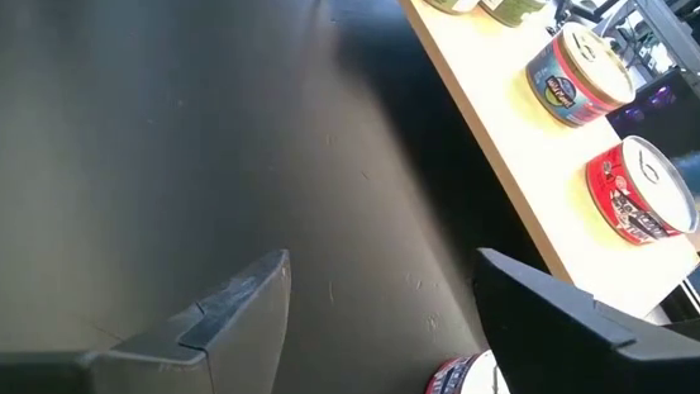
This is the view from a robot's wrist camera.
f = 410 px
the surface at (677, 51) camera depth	242.7cm
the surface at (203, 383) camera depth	5.6cm
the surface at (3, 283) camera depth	16.2cm
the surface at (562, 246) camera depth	27.8cm
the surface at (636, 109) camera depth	237.8cm
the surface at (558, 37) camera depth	34.5cm
